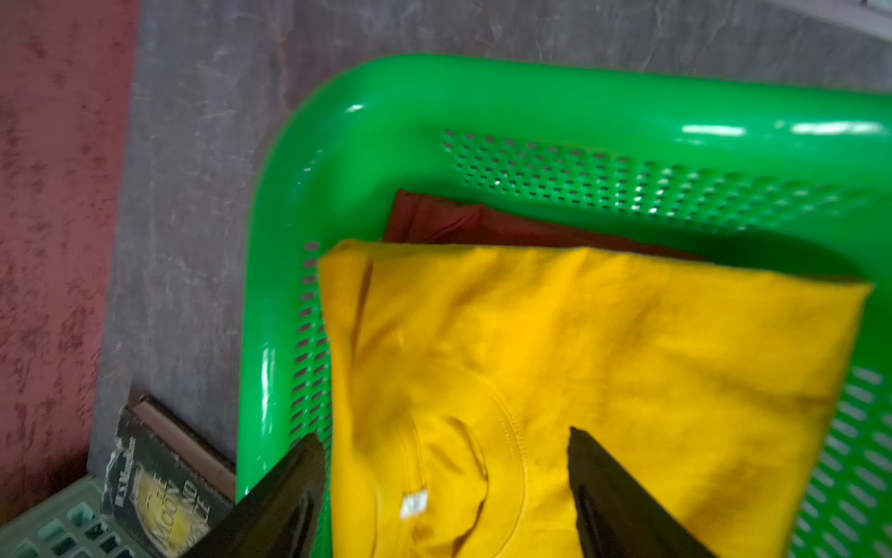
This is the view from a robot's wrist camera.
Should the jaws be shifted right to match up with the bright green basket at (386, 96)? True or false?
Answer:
false
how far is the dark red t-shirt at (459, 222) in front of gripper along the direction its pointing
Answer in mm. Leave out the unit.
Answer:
108
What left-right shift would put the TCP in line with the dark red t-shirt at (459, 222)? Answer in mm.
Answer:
9 to the right
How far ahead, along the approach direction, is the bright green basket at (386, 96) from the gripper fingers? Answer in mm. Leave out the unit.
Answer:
55
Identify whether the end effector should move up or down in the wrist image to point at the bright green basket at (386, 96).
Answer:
up
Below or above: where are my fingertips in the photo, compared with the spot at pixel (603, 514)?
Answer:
above
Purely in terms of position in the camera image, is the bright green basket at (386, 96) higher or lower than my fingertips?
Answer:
higher
